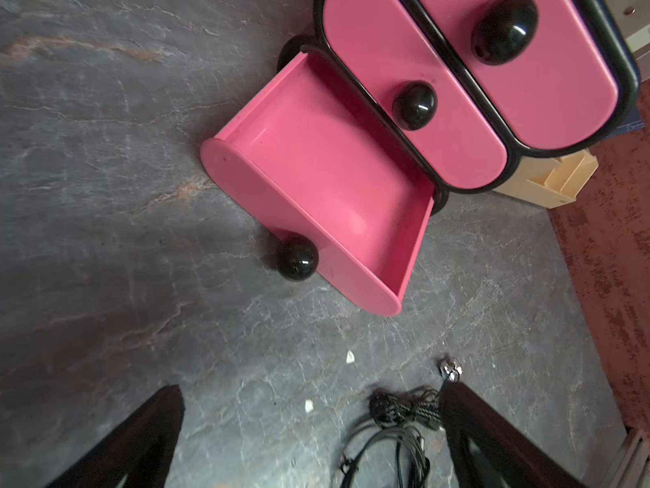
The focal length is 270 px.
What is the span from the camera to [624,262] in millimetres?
569

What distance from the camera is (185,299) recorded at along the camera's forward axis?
0.164 m

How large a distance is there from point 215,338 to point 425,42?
22.3cm

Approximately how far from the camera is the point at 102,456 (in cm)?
6.2

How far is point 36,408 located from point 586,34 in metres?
0.323

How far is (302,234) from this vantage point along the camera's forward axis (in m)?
0.187

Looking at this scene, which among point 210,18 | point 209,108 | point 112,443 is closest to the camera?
point 112,443

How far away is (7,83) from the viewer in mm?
141

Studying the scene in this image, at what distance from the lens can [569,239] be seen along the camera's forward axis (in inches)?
24.90

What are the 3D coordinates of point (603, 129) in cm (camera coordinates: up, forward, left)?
(6.7, 18.0, -17.4)

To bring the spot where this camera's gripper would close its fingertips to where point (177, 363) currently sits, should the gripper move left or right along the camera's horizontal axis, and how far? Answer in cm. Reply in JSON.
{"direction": "left", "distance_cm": 8.0}

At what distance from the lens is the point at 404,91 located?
0.193 m

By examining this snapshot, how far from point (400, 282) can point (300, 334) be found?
90 mm

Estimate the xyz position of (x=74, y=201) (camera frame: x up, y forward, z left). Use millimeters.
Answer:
(22, 145, 139)

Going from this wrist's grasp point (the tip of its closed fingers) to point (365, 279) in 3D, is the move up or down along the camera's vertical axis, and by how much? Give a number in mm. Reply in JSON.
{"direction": "up", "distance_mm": 26}

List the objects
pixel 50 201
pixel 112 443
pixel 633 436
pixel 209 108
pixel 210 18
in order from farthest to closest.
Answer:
pixel 633 436 → pixel 210 18 → pixel 209 108 → pixel 50 201 → pixel 112 443

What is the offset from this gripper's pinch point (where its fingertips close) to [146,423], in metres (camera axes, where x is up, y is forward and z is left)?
(0.003, -0.022, 0.045)

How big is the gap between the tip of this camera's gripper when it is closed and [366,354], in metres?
0.148

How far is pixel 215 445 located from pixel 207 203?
0.140 meters

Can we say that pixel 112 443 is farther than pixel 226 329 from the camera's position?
No

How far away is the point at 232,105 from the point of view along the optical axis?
222 millimetres

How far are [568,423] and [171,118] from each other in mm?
598

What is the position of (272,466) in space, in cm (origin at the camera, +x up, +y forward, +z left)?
(-12.8, 16.8, 3.3)

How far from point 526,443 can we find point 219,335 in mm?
154

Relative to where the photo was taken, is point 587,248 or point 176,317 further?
point 587,248

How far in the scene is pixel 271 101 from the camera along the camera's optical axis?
0.700ft

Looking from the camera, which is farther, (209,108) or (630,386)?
(630,386)
